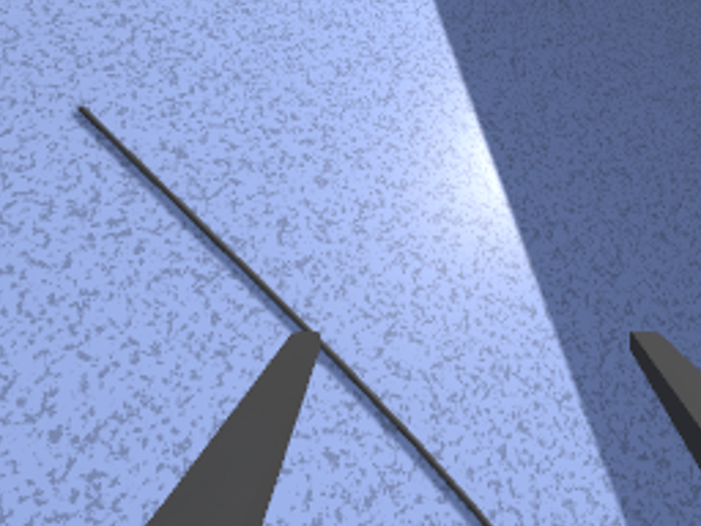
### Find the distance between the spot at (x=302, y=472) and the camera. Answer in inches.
About 11.3 in

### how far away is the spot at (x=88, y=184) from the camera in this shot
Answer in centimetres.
About 31.4 cm

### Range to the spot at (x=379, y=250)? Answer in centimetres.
About 34.4 cm

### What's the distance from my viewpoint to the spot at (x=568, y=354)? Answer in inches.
About 13.8 in

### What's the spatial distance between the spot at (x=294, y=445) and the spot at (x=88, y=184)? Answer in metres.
About 0.167 m

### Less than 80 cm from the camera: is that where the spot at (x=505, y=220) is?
Yep

